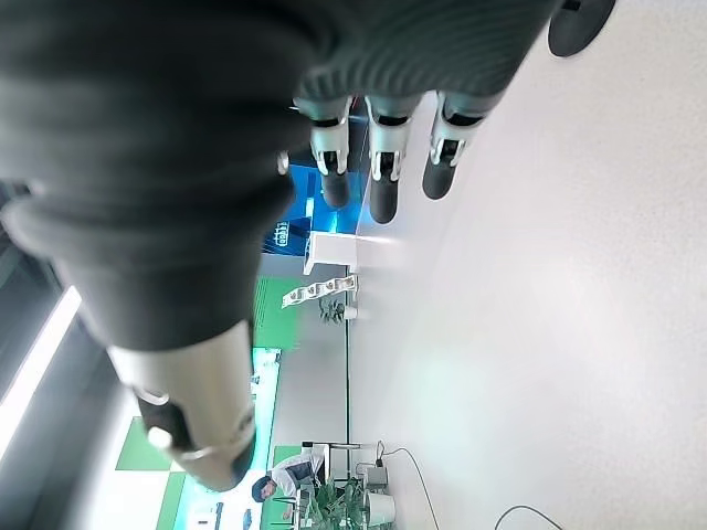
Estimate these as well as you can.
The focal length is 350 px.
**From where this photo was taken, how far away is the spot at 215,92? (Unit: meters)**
About 0.050 meters.

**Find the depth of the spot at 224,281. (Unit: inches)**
About 2.4 inches.

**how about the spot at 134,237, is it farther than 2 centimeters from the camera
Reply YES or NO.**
YES.

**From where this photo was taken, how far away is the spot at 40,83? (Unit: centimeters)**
About 4.5 centimeters.

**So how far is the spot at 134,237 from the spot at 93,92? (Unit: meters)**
About 0.020 meters.

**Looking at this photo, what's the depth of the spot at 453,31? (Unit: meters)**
About 0.069 meters.

